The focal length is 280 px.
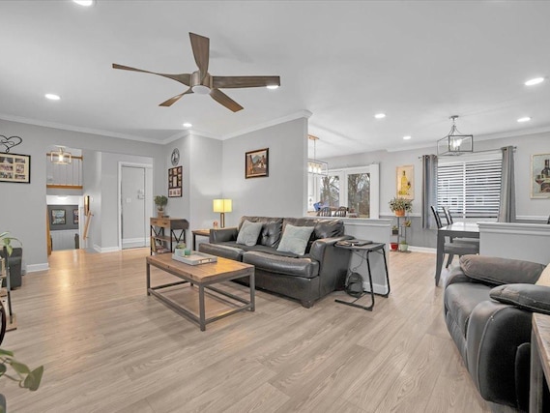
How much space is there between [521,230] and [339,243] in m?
1.74

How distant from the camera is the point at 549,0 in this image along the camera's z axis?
1.94m

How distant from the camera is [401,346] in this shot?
2.21m

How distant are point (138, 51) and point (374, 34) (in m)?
2.11

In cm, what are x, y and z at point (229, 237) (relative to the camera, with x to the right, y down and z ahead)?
(-77, 52, 464)

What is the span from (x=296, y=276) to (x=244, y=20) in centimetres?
242

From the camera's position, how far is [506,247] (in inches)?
112

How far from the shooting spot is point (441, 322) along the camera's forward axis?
266 cm

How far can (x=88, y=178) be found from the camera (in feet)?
24.3

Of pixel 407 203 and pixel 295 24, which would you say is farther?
pixel 407 203

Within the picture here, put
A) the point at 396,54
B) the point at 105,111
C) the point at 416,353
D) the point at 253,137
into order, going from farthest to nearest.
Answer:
the point at 253,137 > the point at 105,111 > the point at 396,54 > the point at 416,353

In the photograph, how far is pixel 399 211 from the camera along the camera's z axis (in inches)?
253

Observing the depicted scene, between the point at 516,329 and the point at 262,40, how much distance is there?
8.58 feet

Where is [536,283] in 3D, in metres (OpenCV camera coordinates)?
(1.72, 0.51, 1.84)

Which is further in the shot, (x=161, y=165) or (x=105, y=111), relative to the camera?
(x=161, y=165)

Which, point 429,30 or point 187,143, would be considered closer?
point 429,30

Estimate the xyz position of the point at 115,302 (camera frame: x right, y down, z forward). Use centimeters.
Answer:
(-182, 109, 312)

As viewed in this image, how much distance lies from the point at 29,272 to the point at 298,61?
207 inches

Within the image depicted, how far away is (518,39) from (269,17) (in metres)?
2.14

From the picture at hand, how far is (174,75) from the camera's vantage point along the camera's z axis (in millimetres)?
2378

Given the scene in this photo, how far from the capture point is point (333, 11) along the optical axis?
6.70 feet

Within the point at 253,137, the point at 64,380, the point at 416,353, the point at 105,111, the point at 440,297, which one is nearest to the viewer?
the point at 64,380

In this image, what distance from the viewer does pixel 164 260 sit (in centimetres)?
311
